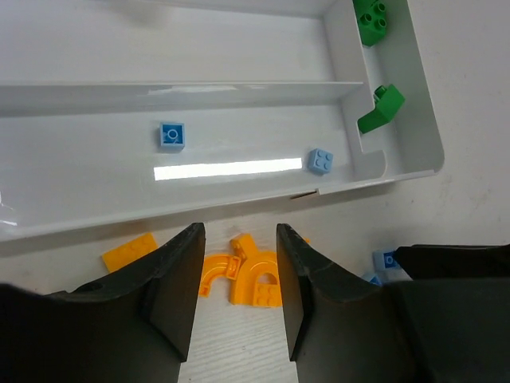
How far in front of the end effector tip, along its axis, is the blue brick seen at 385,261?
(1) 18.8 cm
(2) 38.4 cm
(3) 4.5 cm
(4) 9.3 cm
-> 3
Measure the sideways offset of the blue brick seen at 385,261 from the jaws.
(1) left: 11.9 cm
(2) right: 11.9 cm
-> 2
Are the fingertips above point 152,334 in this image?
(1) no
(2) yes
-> 2
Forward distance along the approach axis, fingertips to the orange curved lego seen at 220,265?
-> 1.8 cm
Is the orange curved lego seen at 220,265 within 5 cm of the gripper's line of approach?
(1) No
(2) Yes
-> 1
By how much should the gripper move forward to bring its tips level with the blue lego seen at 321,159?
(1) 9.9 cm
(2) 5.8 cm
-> 1
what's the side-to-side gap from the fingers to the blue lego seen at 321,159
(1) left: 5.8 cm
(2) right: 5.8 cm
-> 2
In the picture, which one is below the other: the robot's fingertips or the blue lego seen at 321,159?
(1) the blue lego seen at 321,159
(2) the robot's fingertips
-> 2
